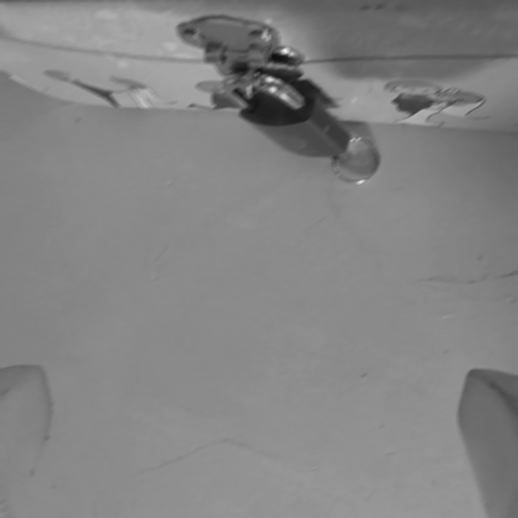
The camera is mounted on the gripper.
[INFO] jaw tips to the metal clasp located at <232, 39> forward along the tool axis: 4.7 cm
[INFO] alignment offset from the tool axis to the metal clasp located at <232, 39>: Left 0.5 cm / up 5.8 cm
